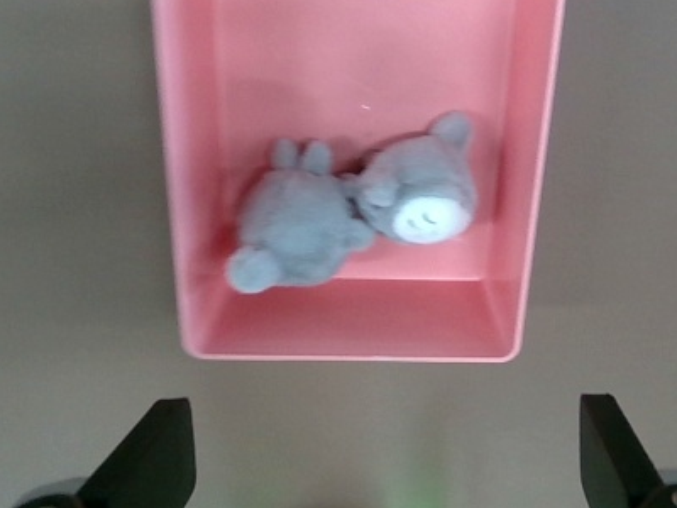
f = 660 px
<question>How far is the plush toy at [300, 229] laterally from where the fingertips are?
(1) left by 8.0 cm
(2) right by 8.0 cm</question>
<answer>(1) left by 8.0 cm</answer>
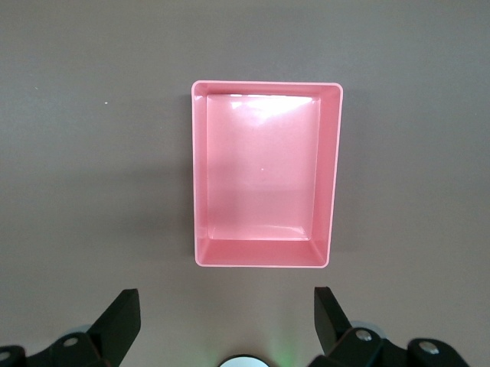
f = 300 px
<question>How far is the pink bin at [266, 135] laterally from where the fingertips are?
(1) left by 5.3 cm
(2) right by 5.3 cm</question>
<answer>(2) right by 5.3 cm</answer>
